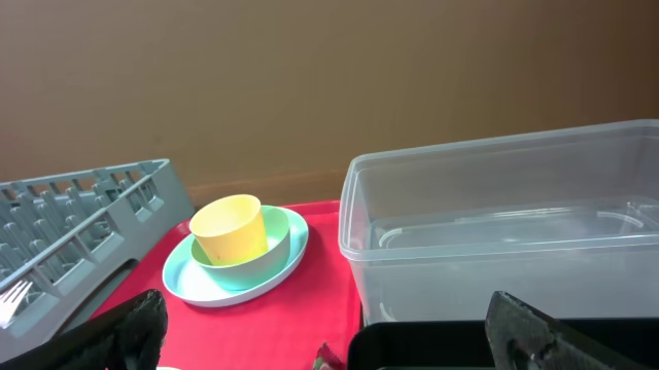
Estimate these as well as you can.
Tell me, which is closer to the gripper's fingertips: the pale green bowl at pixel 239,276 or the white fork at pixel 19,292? pale green bowl
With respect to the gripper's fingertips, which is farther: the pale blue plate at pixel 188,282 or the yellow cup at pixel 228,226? pale blue plate
